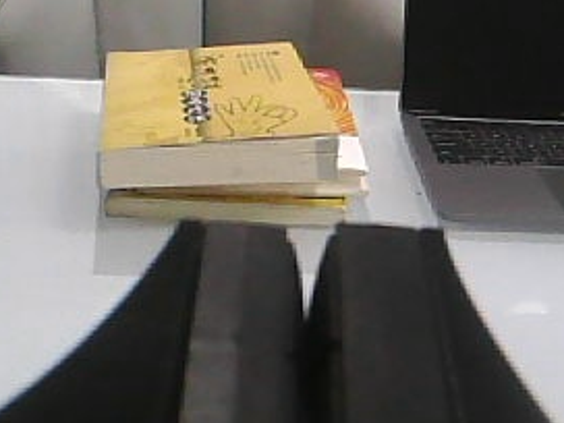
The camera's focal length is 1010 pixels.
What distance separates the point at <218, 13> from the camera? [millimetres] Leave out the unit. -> 1219
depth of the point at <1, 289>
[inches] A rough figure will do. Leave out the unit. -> 23
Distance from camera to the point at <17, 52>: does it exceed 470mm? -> yep
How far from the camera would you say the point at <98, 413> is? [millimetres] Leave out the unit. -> 83
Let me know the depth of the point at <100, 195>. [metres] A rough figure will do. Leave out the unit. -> 0.69
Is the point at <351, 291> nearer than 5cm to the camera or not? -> nope
